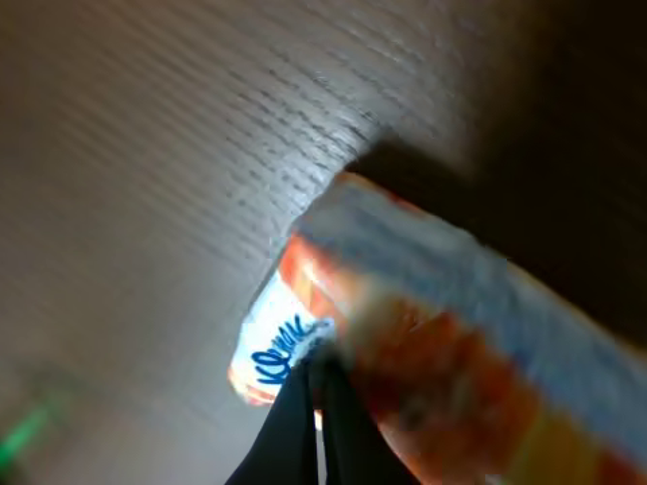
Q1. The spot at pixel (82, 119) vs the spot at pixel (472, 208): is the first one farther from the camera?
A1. yes

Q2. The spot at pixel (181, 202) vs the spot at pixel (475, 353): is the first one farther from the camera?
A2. yes

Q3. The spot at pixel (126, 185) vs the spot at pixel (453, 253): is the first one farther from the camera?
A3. yes

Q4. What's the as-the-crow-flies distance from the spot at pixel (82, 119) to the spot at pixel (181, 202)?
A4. ~32 mm

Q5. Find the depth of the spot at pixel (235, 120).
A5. ~93 mm

